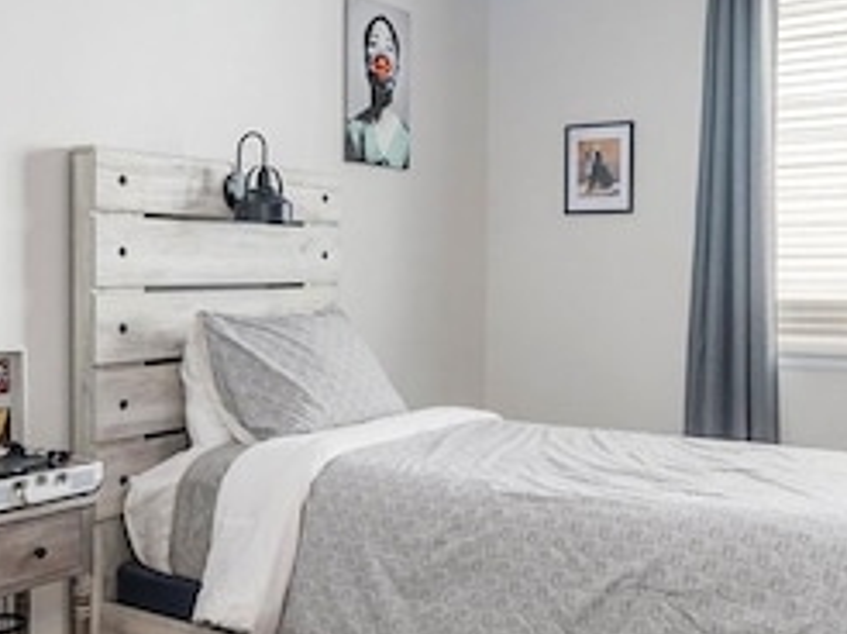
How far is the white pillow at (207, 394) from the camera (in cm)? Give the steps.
Edges: (192, 315), (246, 445)
Actual size: about 37.8 cm
Size in pixels = sqrt((246 - 192)^2 + (445 - 315)^2) = 141 px
Focal length: about 1060 px
Distance from the camera = focal length * actual size / size in pixels = 1060 * 37.8 / 141 = 284.2 cm
